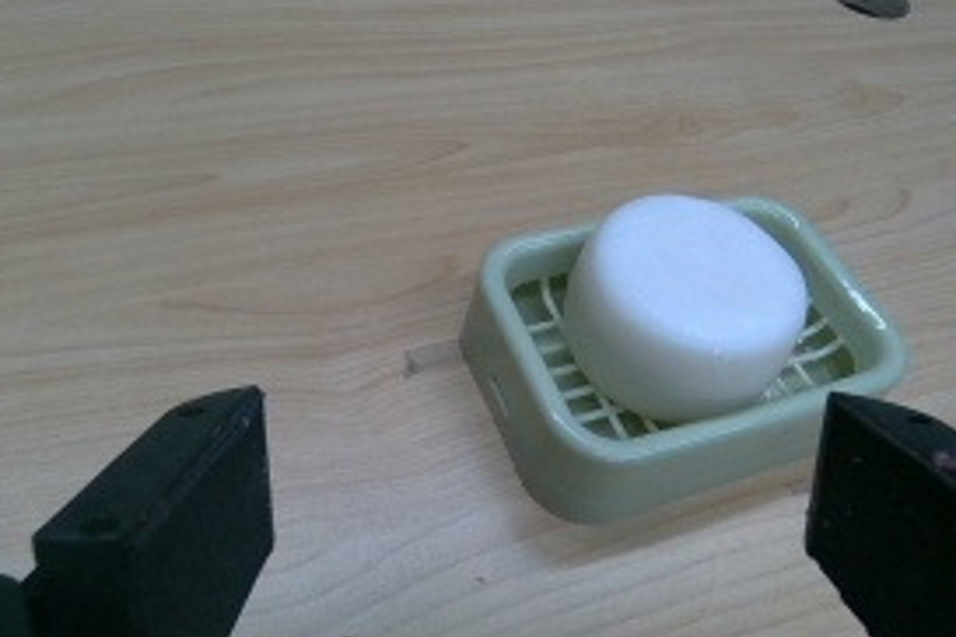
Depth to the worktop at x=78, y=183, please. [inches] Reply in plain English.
The worktop at x=78, y=183 lies at roughly 10.5 inches from the camera.
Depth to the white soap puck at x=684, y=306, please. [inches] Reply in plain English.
The white soap puck at x=684, y=306 lies at roughly 8.0 inches from the camera.
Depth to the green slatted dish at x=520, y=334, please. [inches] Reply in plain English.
The green slatted dish at x=520, y=334 lies at roughly 8.4 inches from the camera.
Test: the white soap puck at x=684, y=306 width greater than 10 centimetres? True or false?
false
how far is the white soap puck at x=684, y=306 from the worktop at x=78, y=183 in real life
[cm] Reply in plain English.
distance from the worktop at x=78, y=183 to the white soap puck at x=684, y=306 is roughly 21.1 centimetres
